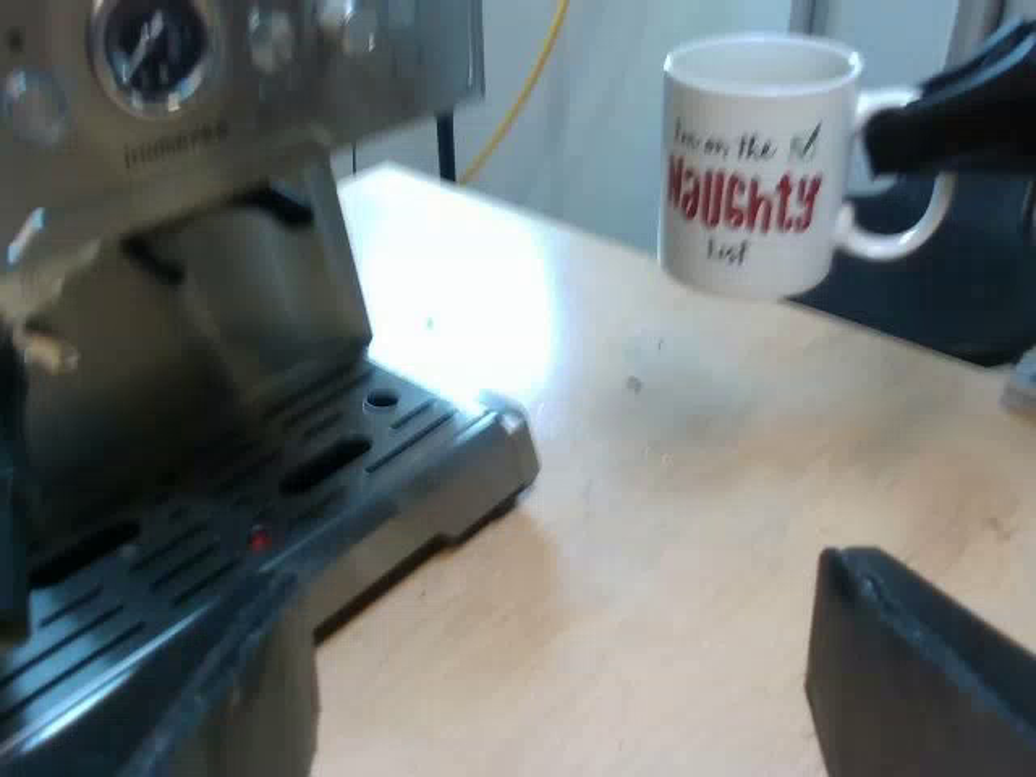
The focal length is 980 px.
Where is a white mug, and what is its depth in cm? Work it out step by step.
Pixel: (760, 164)
Opposite edges: (803, 292), (813, 38)
Span in the image = √((813 - 803)² + (292 - 38)²) = 254 px
Actual span ≈ 11.1 cm
Depth = focal length · actual span / span in the image = 980 · 11.1 / 254 = 42.8 cm
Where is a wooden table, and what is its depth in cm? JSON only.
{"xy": [680, 533], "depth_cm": 53.1}
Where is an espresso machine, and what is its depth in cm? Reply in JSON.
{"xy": [193, 243], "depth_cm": 46.7}
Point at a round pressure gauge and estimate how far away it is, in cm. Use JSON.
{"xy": [154, 50], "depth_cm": 30.9}
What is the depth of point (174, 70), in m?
0.316
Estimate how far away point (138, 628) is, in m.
0.401
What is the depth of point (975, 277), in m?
1.140
